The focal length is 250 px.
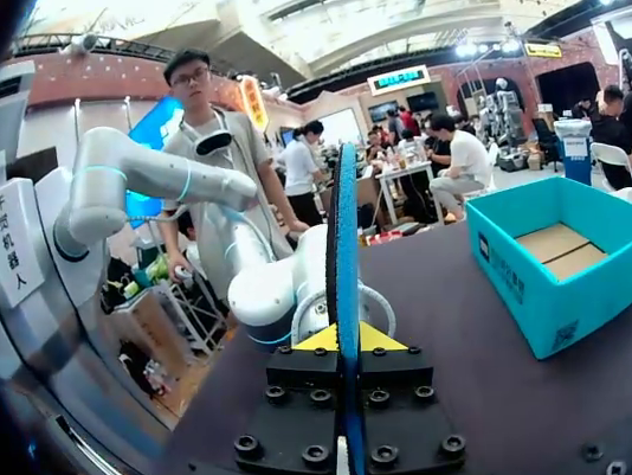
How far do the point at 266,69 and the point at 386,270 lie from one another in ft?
22.155

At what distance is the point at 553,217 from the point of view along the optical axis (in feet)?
1.393

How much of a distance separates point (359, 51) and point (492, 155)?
575.3cm

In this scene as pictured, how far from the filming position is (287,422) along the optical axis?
58 mm

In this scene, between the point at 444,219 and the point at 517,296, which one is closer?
the point at 517,296

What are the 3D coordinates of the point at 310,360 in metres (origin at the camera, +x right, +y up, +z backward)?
(-0.003, -0.043, -0.081)

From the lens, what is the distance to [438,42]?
15.500ft

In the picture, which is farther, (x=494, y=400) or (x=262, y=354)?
(x=262, y=354)

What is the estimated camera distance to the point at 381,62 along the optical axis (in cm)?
568.8

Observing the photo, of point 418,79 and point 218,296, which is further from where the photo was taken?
point 418,79

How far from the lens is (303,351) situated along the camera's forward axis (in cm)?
8.7

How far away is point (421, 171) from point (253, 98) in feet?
12.794

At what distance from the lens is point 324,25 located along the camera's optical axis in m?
4.617

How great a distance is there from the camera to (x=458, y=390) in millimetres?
253

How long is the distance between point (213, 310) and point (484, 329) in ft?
7.425

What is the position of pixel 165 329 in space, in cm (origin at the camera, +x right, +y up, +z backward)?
(-127.7, -75.4, -169.3)

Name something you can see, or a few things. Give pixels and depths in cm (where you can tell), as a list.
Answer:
- insole (346, 286): 8.9 cm
- empty shoebox (565, 262)

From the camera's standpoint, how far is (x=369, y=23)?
14.934 ft
